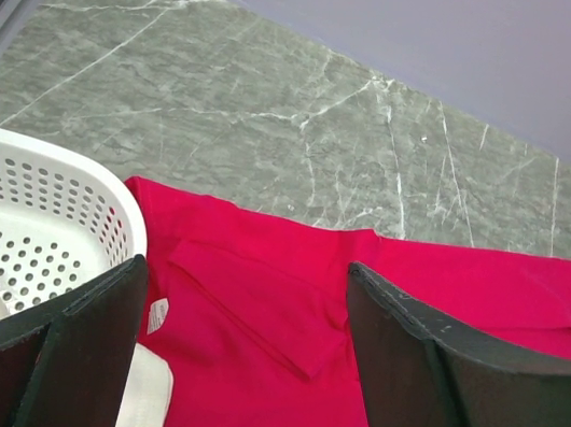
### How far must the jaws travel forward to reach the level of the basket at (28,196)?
Something like 5.7 in.

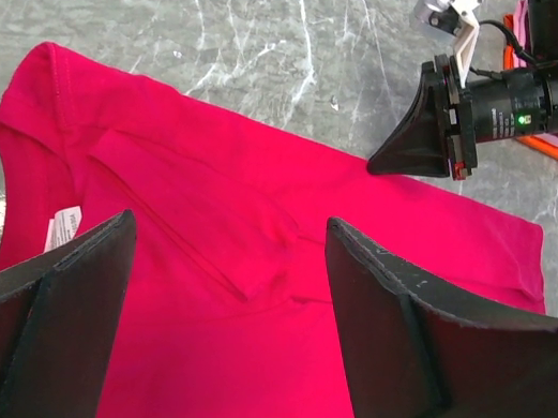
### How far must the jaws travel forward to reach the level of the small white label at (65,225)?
Something like 2.8 in.

